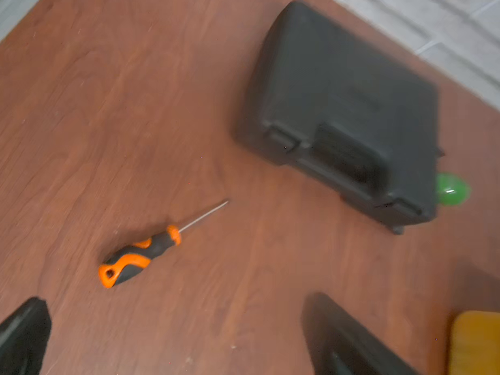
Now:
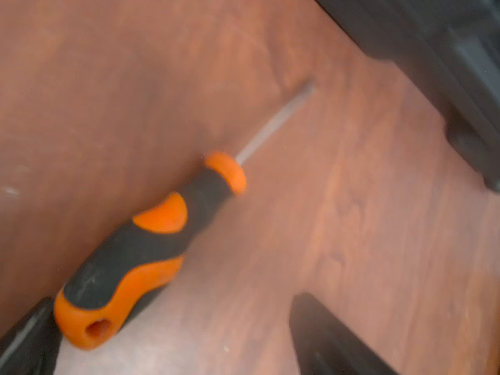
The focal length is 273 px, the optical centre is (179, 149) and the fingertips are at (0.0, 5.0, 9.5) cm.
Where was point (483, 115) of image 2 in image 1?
[337, 188]
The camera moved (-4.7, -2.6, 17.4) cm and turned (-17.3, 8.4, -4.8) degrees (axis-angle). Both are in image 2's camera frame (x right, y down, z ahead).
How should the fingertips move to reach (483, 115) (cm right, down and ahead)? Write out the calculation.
Same point in image 1: (337, 188)
Lens distortion: small
Corrected for the turn = (337, 188) rotated by (17.3, -8.4, 4.8) degrees = (287, 116)
Disparity in x = 287 - 483 = -196 px
Pixels from centre = 287 - 179 = 108 px
Depth = (focal length * move right - pixels from centre * move ahead) / disparity = (273 * (-4.7) - 108 * 17.4) / (-196) = (-1283.1 - 1879.2) / (-196) = -3162.3 / (-196) = 16.1 cm
Right of the camera = (x - centre x) * depth / focal length = (483 - 179) * 16.1 / 273 = 17.9 cm
Down from the camera = (y - centre y) * depth / focal length = (115 - 149) * 16.1 / 273 = -2.0 cm
From the fingertips = (right, down, depth) - fingertips = (17.9, -2.0, 16.1) - (0.0, 5.0, 9.5) = (17.9, -7.0, 6.6) cm
Between the fingers? no
